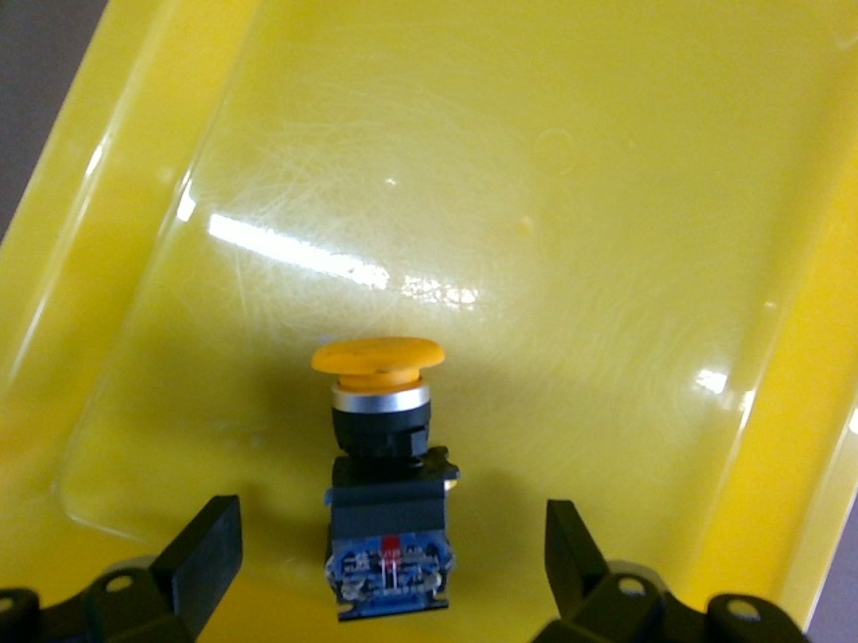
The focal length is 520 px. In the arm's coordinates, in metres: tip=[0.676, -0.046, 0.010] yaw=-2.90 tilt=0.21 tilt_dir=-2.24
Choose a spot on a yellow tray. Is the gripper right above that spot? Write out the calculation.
Yellow tray: at (594, 194)
Going straight down, the gripper lands at: (398, 512)
Offset right in the image ≈ 0.071 m
Offset up in the image ≈ 0.106 m
Image right, in the arm's axes = (cos(yaw), sin(yaw)) = (cos(-2.90), sin(-2.90)) = (-0.971, -0.239)
Image up, in the arm's axes = (-sin(yaw), cos(yaw)) = (0.239, -0.971)
Move = offset right · image right + offset up · image up = 0.071 · (-0.971, -0.239) + 0.106 · (0.239, -0.971) = (-0.044, -0.120) m
Goal = tip + move = (0.676, -0.046) + (-0.044, -0.120) = (0.632, -0.166) m
Length of the move = √((-0.044)² + (-0.120)²) = 0.128 m
Lined up (within 0.02 m)? 0.128 ≥ 0.02, so no
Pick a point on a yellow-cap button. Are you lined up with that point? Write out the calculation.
Yellow-cap button: at (380, 365)
Going straight down, the gripper lands at: (398, 512)
Offset right in the image ≈ -0.007 m
Offset up in the image ≈ 0.048 m
Image right, in the arm's axes = (cos(yaw), sin(yaw)) = (cos(-2.90), sin(-2.90)) = (-0.971, -0.239)
Image up, in the arm's axes = (-sin(yaw), cos(yaw)) = (0.239, -0.971)
Move = offset right · image right + offset up · image up = -0.007 · (-0.971, -0.239) + 0.048 · (0.239, -0.971) = (0.018, -0.045) m
Goal = tip + move = (0.676, -0.046) + (0.018, -0.045) = (0.694, -0.091) m
Length of the move = √(0.018² + (-0.045)²) = 0.048 m
Lined up (within 0.02 m)? 0.048 ≥ 0.02, so no
